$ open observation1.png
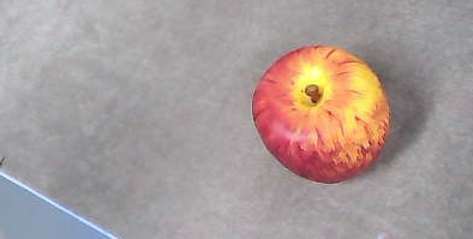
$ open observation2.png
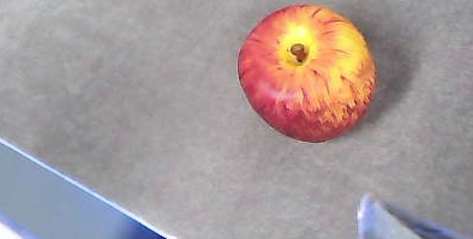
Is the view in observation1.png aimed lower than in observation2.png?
No.

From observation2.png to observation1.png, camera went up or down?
Up.

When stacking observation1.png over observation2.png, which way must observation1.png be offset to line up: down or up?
Up.

